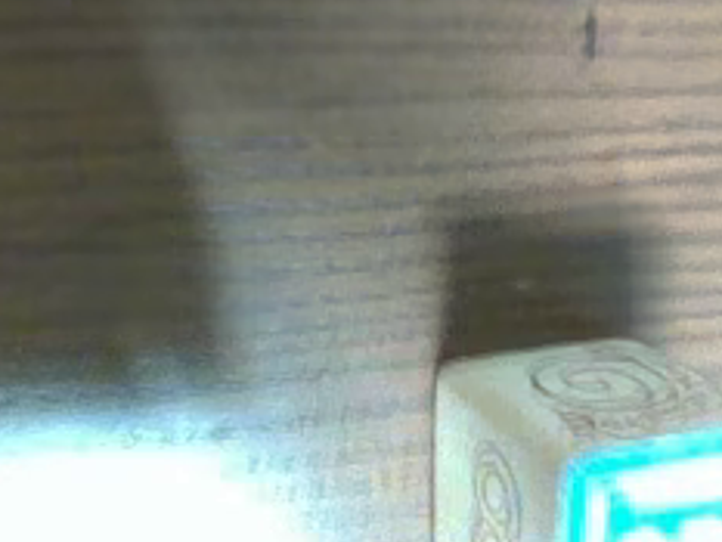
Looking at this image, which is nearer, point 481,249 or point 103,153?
point 103,153

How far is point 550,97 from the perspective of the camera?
0.420 ft

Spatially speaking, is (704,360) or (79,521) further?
(704,360)

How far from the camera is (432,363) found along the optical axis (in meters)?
0.13

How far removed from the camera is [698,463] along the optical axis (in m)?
0.11

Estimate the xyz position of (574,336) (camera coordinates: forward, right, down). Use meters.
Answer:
(0.138, 0.028, 0.009)

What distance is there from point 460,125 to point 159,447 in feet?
0.17

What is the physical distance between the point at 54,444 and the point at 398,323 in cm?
4.4

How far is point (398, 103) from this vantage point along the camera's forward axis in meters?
0.12

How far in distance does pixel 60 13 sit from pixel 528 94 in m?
0.06

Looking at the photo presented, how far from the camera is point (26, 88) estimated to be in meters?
0.10

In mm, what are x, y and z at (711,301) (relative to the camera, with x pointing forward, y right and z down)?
(146, 49, 4)

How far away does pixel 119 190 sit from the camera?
109 millimetres

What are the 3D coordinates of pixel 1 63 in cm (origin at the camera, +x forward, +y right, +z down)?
(10.1, -3.7, -2.1)

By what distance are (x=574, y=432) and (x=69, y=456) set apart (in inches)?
2.24

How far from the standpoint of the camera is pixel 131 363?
11.4 centimetres

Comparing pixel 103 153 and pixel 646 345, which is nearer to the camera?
pixel 103 153

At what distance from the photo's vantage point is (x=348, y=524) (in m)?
0.13

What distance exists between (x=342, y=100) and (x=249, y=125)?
1.1cm

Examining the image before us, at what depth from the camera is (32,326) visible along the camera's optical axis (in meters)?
0.11

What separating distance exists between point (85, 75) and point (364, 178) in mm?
35
